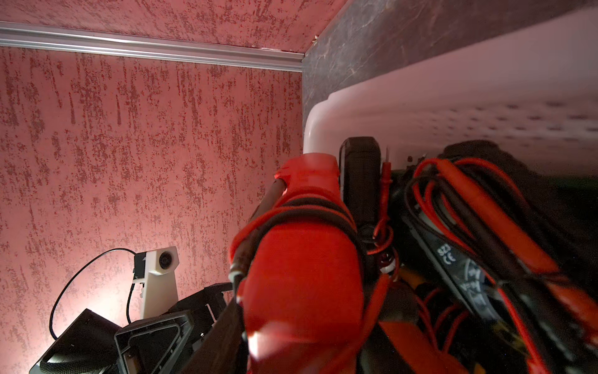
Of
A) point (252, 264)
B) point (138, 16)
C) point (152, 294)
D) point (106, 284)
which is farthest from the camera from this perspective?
point (106, 284)

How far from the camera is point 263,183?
61.7cm

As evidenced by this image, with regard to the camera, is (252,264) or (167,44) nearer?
(252,264)

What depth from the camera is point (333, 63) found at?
38.0 cm

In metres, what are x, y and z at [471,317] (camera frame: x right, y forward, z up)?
(0.097, 0.115, -0.069)

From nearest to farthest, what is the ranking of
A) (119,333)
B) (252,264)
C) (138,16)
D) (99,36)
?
(252,264) → (119,333) → (138,16) → (99,36)

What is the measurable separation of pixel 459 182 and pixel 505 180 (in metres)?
0.02

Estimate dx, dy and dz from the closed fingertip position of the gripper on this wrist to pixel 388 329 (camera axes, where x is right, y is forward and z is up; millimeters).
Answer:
(46, 10, -17)

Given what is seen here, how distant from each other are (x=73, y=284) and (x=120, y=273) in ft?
0.32

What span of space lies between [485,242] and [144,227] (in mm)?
660

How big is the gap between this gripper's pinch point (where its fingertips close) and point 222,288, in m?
0.25

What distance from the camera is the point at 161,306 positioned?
0.27m

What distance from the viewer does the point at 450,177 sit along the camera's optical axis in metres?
0.10

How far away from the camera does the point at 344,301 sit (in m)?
0.06

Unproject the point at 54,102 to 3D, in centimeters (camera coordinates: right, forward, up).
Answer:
(-52.6, 45.7, 16.4)

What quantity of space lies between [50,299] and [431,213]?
2.660 feet

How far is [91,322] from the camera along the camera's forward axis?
0.26m

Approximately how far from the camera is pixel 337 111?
0.17m

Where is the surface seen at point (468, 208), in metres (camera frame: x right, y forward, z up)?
(0.081, 0.097, -0.011)

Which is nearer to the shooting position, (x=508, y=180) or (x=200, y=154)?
(x=508, y=180)

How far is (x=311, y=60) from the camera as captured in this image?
478mm

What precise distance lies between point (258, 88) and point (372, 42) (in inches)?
14.53

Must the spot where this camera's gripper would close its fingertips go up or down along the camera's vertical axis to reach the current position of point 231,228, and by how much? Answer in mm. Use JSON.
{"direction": "down", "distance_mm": 71}

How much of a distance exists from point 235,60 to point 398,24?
1.390 ft

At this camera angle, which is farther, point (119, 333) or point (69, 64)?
point (69, 64)

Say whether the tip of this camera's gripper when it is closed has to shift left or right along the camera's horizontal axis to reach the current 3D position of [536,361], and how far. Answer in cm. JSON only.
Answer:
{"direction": "right", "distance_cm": 9.0}

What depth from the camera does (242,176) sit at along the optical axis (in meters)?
0.60
